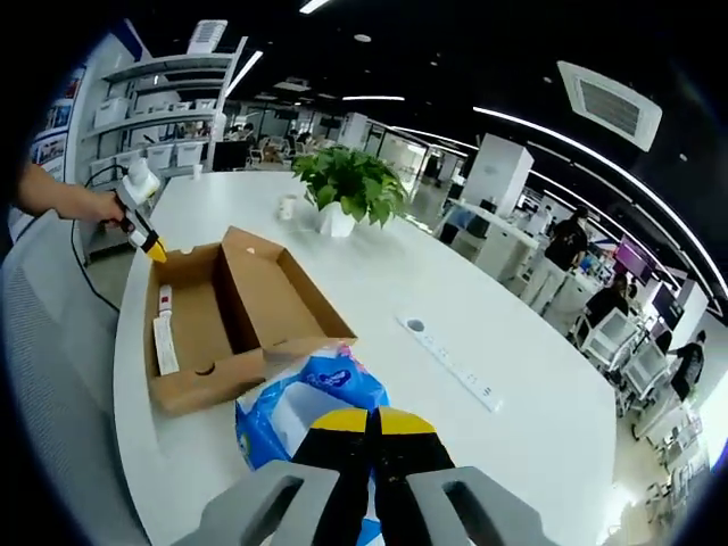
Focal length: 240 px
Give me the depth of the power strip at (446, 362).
Close to 45.4 centimeters.
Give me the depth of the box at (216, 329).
Close to 34.4 centimeters.
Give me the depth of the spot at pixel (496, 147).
Close to 415.1 centimeters.
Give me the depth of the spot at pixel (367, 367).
Close to 39.1 centimeters.
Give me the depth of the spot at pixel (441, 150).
Close to 553.0 centimeters.
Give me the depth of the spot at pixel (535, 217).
Close to 414.0 centimeters.
